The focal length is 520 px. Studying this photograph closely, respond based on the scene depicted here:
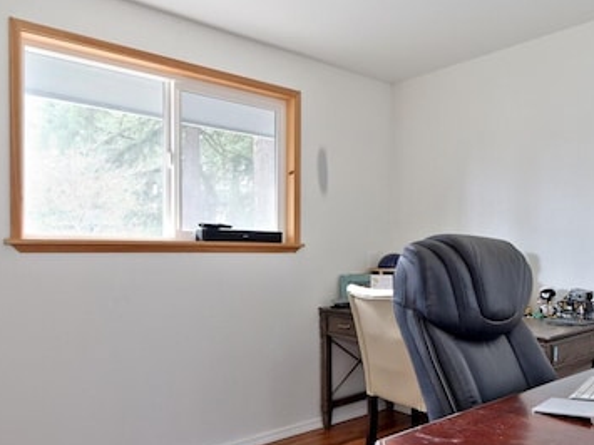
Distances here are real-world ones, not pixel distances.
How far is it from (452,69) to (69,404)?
9.62 ft

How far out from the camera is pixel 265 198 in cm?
313

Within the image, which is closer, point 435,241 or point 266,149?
point 435,241

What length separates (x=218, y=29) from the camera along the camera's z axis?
9.26 feet

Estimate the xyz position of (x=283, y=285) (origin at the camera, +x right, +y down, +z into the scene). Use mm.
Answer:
(-82, 373, 3004)

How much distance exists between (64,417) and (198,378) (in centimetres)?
67

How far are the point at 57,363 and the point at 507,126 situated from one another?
2720mm

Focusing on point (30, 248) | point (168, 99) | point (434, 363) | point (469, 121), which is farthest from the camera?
point (469, 121)

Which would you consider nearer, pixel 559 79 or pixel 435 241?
pixel 435 241

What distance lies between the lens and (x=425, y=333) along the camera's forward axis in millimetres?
1209

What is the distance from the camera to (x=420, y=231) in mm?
3504

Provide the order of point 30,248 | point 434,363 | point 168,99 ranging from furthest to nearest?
point 168,99, point 30,248, point 434,363

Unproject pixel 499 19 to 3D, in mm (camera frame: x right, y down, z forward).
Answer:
(1024, -1022, 2744)

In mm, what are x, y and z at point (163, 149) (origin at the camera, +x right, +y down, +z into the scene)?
(-695, -370, 2687)

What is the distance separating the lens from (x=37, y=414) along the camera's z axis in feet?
6.97

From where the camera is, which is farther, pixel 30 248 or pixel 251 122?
pixel 251 122

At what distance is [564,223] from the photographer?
283 cm

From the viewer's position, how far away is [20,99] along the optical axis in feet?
7.14

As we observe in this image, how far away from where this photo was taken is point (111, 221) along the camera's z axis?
2484 mm

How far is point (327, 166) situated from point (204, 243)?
3.39 feet

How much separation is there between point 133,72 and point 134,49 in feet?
0.42

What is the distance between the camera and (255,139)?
310 cm

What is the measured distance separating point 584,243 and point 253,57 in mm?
2051
